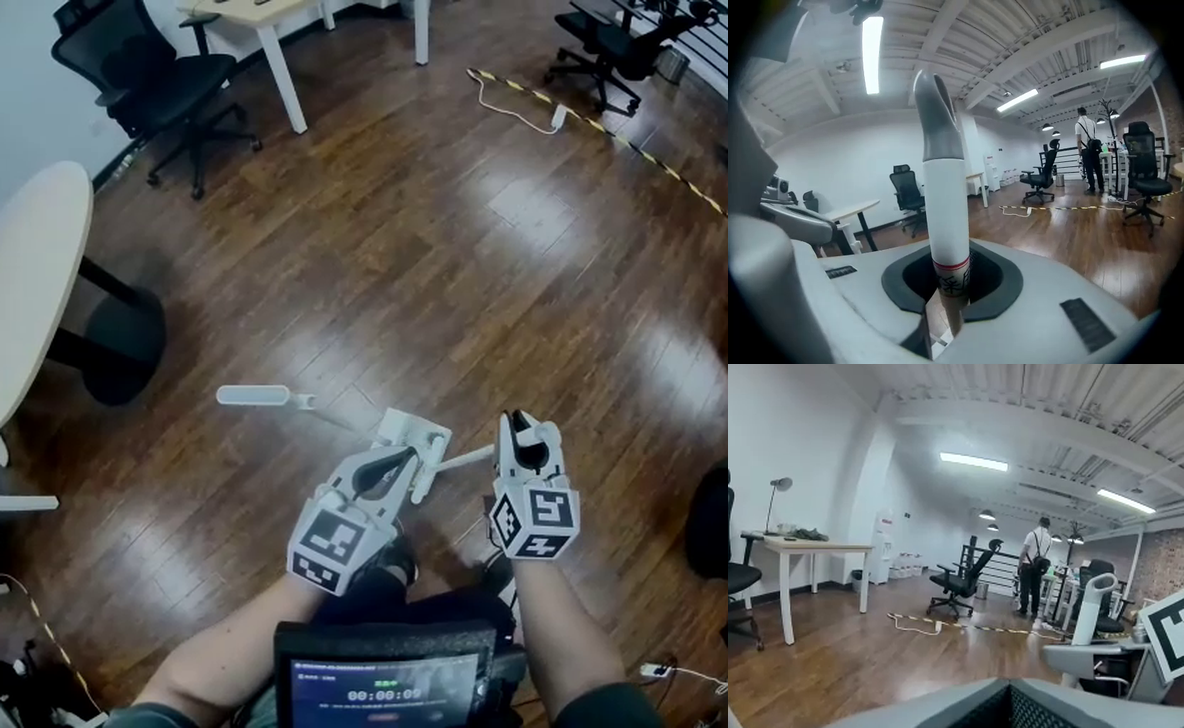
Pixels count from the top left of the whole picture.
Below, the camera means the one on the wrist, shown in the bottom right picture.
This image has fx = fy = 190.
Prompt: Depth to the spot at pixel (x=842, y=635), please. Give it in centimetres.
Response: 264.7

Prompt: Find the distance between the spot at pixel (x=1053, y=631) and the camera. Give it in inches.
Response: 151.3

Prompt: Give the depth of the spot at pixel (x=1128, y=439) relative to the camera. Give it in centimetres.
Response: 320.0

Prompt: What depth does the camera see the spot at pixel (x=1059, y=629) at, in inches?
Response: 159.3

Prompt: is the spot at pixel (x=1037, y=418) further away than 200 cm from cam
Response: yes

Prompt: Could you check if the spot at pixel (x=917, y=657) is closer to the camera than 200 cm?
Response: no

